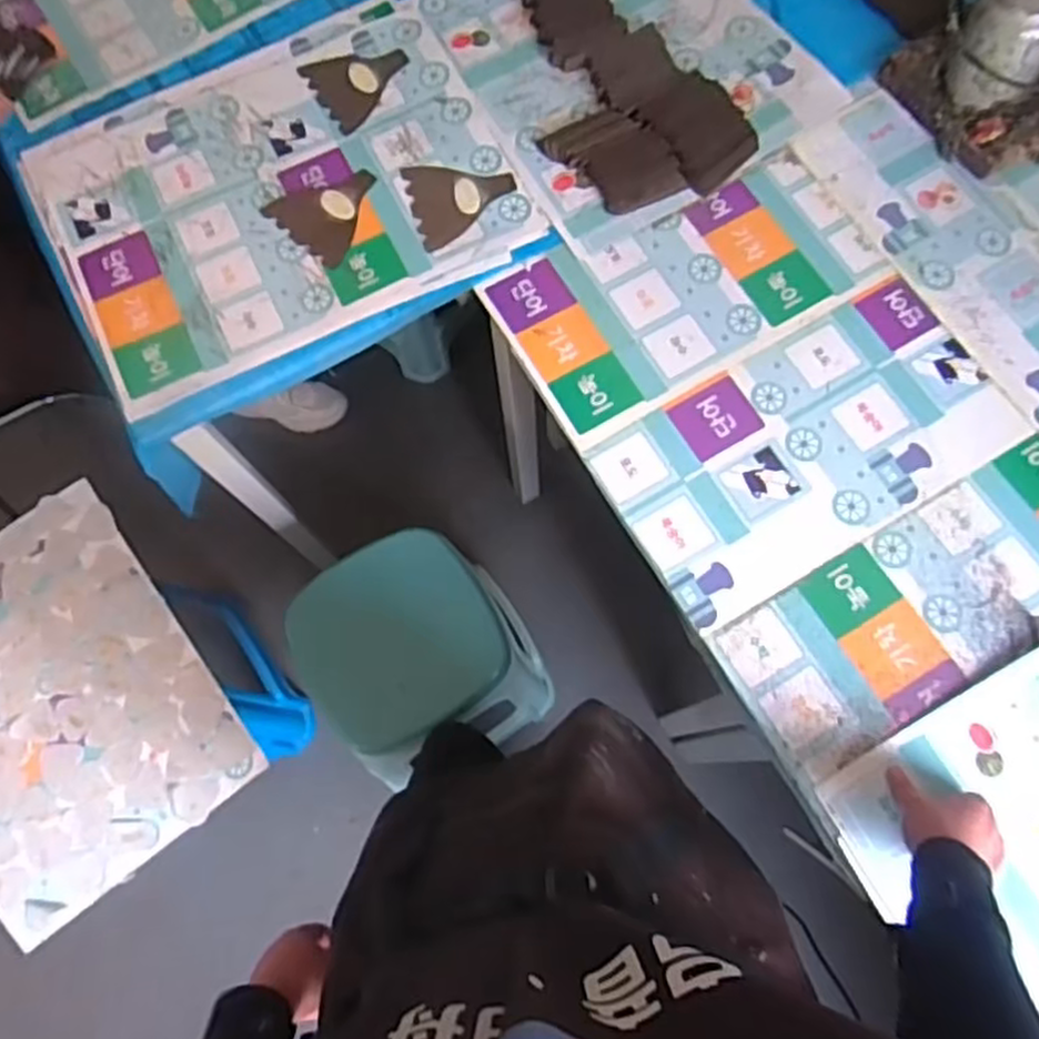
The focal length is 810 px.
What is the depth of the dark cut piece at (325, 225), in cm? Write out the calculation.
Endpoints: (363, 169), (298, 245)
Physical size ≈ 11.7 cm
Size in the image = √((363 − 298)² + (245 − 169)²) = 100 px
Depth = focal length × physical size / size in the image = 810 × 11.7 / 100 = 94.8 cm
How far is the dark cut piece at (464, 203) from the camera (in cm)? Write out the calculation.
Endpoints: (405, 189), (517, 189)
Physical size ≈ 13.2 cm
Size in the image = 517 − 405 = 112 px
Depth = focal length × physical size / size in the image = 810 × 13.2 / 112 = 95.5 cm
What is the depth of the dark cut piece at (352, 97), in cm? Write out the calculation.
Endpoints: (324, 109), (401, 49)
Physical size ≈ 12.1 cm
Size in the image = √((401 − 324)² + (109 − 49)²) = 98 px
Depth = focal length × physical size / size in the image = 810 × 12.1 / 98 = 100.0 cm
